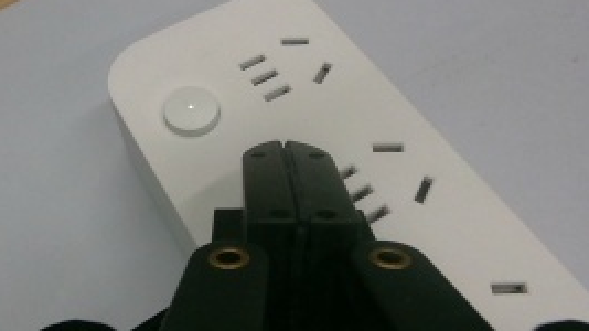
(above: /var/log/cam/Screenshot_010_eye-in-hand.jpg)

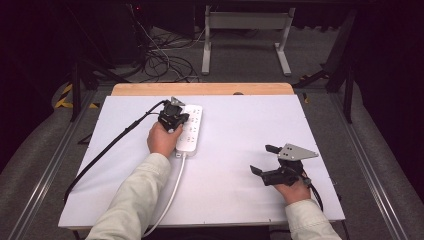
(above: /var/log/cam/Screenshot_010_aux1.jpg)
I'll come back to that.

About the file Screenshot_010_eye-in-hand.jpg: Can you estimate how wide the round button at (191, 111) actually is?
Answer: That'd be about 0.015 m.
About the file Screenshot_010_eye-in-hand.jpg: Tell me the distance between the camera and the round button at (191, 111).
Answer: Looks like 0.124 m.
